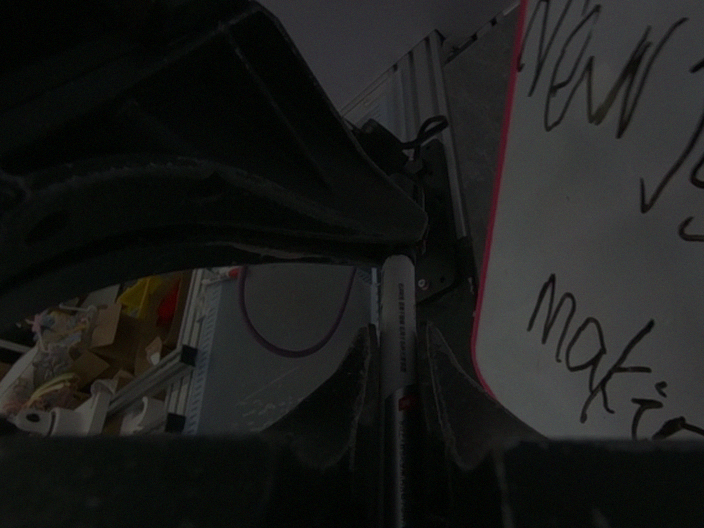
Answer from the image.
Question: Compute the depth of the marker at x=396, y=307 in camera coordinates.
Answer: About 14.7 cm.

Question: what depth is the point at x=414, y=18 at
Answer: About 71.8 cm.

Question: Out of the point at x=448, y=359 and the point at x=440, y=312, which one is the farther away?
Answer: The point at x=440, y=312.

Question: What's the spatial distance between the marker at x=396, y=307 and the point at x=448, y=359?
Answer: About 3.6 cm.

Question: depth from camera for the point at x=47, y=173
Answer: About 8.1 cm.

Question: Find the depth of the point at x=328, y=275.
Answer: About 66.4 cm.

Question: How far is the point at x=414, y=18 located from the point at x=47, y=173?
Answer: About 72.2 cm.

